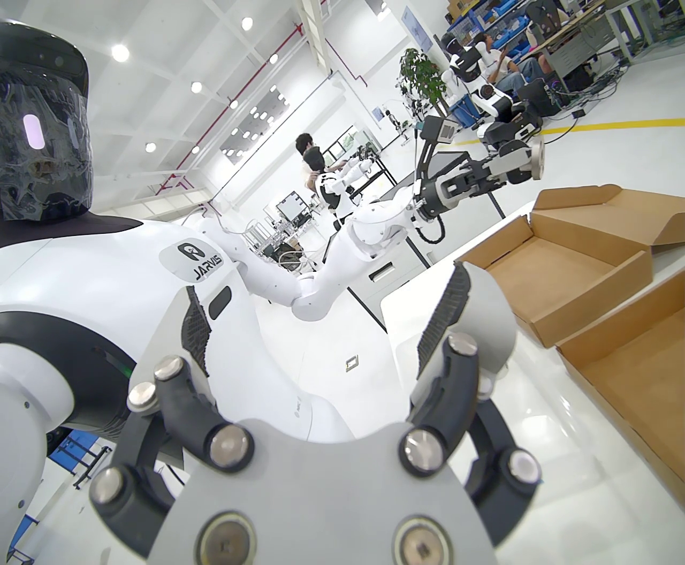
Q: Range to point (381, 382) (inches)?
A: ~64.3in
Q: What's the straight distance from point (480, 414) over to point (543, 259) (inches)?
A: ~27.0in
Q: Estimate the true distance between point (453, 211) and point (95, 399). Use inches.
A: ~46.9in
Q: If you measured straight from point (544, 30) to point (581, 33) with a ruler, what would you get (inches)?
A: ~27.7in
